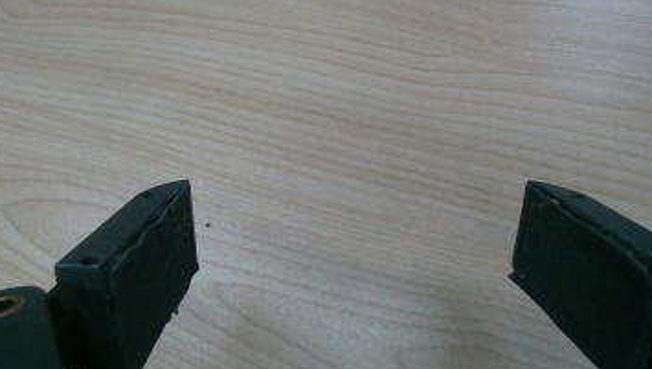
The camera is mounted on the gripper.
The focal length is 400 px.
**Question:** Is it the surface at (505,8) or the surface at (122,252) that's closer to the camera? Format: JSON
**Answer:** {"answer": "surface at (122,252)"}

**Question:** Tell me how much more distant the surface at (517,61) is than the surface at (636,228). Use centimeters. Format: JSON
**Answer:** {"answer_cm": 10.4}

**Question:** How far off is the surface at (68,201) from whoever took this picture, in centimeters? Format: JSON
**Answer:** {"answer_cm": 14.5}

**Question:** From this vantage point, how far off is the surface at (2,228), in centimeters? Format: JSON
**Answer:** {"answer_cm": 14.0}

